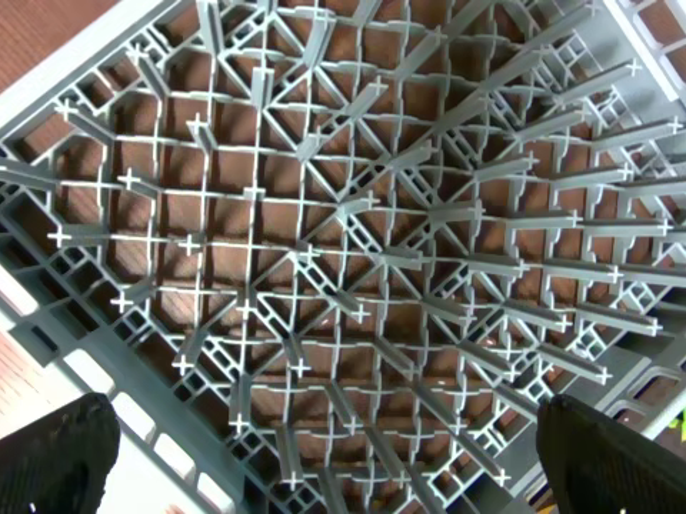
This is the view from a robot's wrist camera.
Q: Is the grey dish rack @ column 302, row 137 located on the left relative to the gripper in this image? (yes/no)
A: Yes.
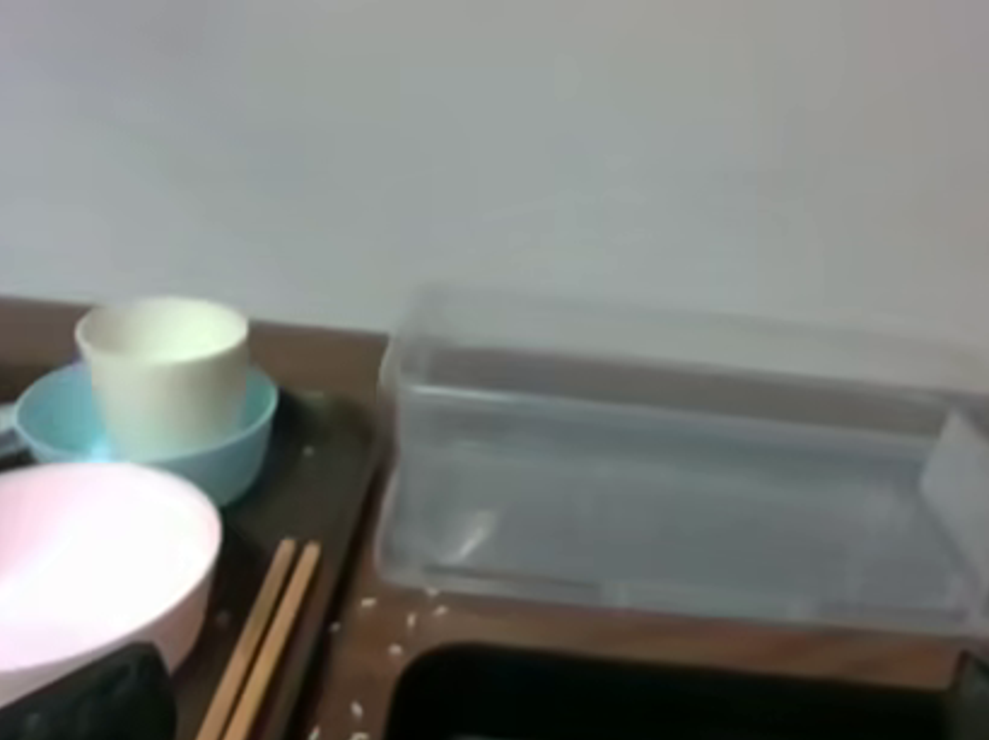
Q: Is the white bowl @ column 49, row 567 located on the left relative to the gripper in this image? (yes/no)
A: Yes.
